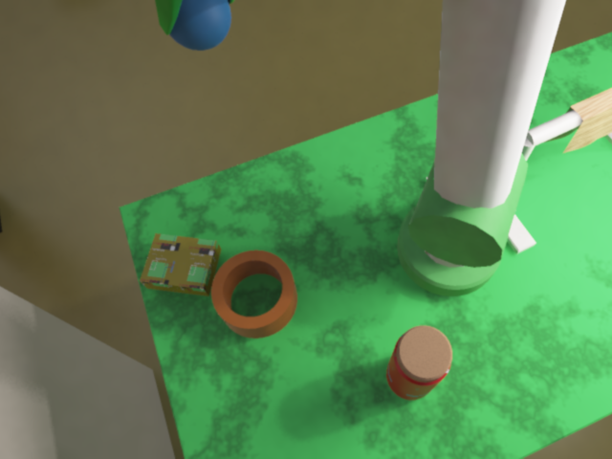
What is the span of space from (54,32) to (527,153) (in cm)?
215.6

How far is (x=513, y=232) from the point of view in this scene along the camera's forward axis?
0.680m

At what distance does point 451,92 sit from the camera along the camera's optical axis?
387 mm

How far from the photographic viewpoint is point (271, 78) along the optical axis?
76.36 inches

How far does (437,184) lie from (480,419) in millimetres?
295

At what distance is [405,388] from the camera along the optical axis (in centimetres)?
54.3

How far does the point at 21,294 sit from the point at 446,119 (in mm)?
1588

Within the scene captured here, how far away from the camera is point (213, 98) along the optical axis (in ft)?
6.285

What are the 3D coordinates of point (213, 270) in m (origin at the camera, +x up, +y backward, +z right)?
(-0.056, -0.691, -0.126)

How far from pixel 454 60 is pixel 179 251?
18.00 inches

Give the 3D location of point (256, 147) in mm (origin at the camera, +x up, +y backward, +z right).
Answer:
(294, -1798, -176)

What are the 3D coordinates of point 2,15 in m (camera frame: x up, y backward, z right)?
(0.910, -2.197, -1.289)

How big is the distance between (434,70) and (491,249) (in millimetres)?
1554

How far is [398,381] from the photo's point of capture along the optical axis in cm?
54.1

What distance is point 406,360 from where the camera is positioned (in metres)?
0.496

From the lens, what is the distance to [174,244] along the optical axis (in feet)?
2.268

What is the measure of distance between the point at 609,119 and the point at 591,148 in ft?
0.553

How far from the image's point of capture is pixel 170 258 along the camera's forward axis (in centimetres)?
68.2
